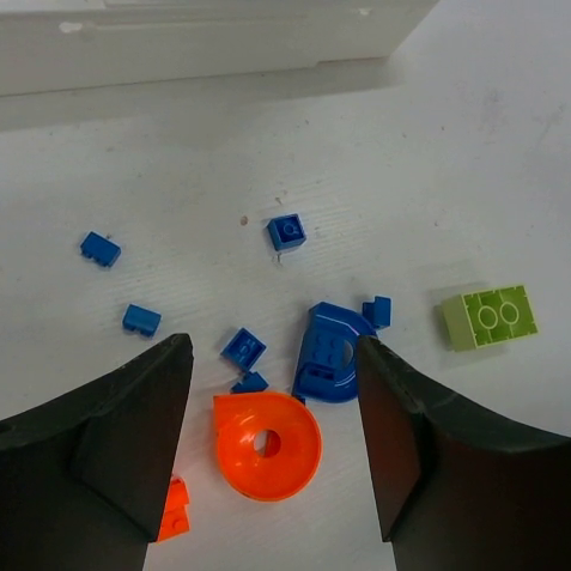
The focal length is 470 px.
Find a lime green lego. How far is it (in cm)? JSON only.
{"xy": [484, 317], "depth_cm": 26.9}
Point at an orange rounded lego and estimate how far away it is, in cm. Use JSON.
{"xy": [277, 472], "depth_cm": 21.4}
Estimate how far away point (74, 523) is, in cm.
7.1
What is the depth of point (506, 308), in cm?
27.3
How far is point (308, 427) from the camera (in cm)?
21.7
